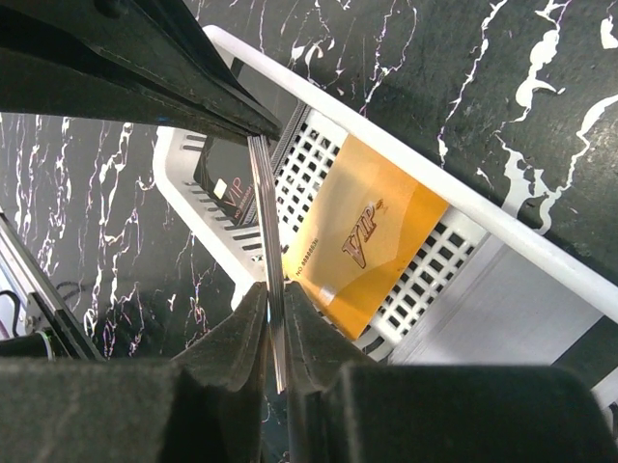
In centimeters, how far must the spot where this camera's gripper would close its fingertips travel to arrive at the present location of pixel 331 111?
8.2

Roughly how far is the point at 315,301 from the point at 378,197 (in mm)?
88

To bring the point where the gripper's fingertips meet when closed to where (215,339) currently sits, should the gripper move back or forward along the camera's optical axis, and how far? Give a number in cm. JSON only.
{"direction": "back", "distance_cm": 5.8}

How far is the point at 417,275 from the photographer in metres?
0.20

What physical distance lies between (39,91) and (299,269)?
0.470 ft

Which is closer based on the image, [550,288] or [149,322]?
[550,288]

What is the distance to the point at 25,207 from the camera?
1.819 feet

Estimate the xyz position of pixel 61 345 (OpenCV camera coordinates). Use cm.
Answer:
(-30.5, 14.1, 49.2)

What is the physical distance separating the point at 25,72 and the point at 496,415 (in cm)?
13.8

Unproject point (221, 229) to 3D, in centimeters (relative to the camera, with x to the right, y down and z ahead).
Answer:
(-5.2, -0.1, 24.7)

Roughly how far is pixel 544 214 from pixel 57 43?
0.18 meters

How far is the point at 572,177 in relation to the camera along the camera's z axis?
16.5cm

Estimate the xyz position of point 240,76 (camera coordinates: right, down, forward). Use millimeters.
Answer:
(-43, -98, 262)

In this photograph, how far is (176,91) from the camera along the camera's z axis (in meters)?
0.14

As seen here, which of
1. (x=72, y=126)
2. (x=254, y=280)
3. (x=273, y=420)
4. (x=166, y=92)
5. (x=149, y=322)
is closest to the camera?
(x=166, y=92)

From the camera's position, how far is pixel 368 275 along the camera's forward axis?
0.20 meters

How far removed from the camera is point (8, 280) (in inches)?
24.71

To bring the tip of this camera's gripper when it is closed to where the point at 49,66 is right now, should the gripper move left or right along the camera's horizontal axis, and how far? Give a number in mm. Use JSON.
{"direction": "left", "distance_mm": 63}

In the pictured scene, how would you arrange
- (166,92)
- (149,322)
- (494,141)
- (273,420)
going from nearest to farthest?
(166,92) < (494,141) < (273,420) < (149,322)

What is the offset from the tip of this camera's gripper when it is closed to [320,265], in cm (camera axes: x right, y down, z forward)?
(1.8, -0.3, 6.9)

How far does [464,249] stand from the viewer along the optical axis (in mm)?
188

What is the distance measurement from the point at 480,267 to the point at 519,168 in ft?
0.15

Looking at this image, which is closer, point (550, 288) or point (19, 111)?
point (19, 111)

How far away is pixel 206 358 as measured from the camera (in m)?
0.08

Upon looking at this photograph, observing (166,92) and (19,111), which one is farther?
(166,92)

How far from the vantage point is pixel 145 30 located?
4.99 inches

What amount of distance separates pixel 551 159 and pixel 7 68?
0.617ft
